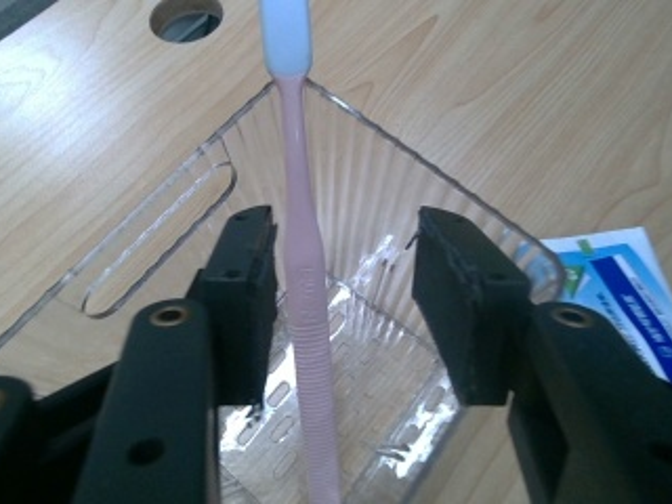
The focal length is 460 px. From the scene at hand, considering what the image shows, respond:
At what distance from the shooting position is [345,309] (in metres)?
0.216

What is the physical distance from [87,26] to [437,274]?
316mm

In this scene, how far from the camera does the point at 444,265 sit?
0.092 meters

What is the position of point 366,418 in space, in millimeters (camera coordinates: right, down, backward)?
(13, 72, -197)

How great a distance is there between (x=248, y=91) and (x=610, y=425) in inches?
10.26

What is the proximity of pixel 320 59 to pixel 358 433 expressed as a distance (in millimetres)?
216

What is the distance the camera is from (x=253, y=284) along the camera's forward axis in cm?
8.1

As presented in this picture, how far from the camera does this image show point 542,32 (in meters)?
0.291

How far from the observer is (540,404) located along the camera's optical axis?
76 millimetres

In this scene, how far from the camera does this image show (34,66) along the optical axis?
11.11 inches

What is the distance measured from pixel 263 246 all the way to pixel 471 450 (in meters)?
0.148

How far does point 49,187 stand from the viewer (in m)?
0.245

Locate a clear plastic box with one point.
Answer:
(145, 225)

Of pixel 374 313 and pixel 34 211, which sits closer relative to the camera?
pixel 374 313

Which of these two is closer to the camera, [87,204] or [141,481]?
[141,481]

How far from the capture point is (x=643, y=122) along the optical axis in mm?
262

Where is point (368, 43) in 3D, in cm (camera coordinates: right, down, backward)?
(2.0, -13.2, -28.7)

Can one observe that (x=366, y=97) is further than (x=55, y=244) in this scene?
Yes
